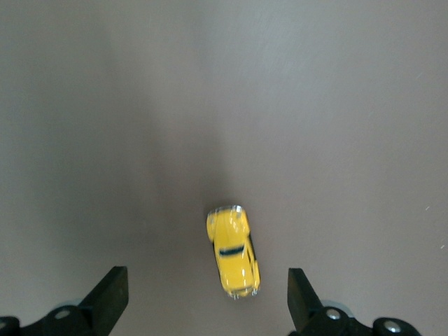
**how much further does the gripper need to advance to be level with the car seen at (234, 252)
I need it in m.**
about 0.120 m

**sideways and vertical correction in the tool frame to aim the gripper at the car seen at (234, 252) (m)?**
right by 0.019 m and down by 0.034 m

